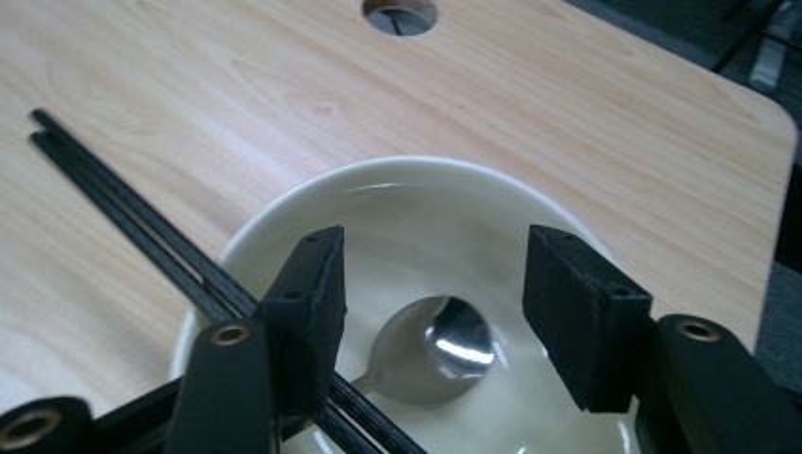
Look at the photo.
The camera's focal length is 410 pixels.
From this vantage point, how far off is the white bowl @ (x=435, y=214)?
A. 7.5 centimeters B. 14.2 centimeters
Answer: B. 14.2 centimeters
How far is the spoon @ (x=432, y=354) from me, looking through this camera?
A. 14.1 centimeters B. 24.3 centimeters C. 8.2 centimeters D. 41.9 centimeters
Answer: A. 14.1 centimeters
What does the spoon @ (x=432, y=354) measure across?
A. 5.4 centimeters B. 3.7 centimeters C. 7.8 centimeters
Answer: B. 3.7 centimeters
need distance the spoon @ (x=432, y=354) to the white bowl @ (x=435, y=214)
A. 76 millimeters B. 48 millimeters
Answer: B. 48 millimeters
